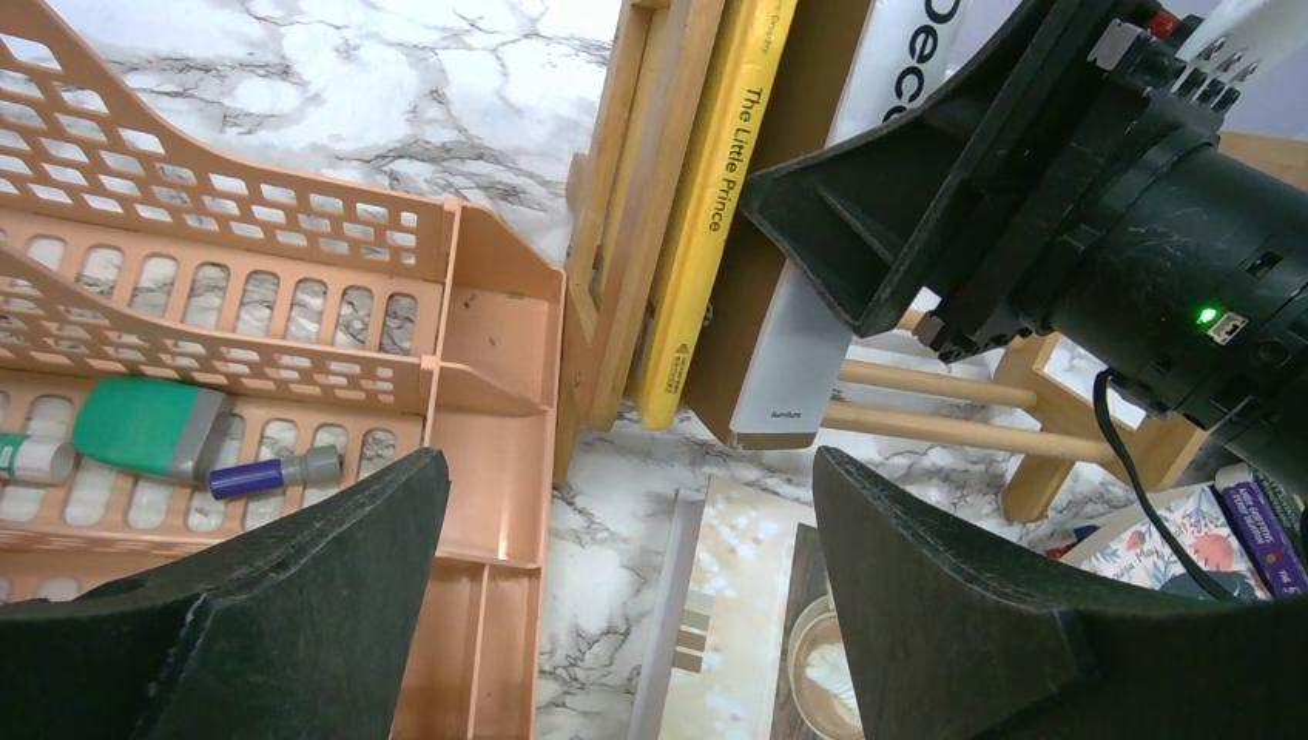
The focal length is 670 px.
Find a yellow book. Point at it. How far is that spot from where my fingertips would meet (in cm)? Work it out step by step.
Where the fingertips would meet: pixel (627, 462), depth ≈ 14.9 cm
Yellow book: pixel (751, 31), depth ≈ 21.2 cm
Ahead = object depth - fingertip depth = 21.2 - 14.9 = 6.3 cm
Right of the fingertips ≈ 3.7 cm
Down from the fingertips ≈ -12.9 cm
Total distance = √(ahead² + right² + down²) = √(6.3² + 3.7² + (-12.9)²) = 14.8 cm
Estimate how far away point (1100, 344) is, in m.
0.17
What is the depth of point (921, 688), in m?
0.09
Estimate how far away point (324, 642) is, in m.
0.09
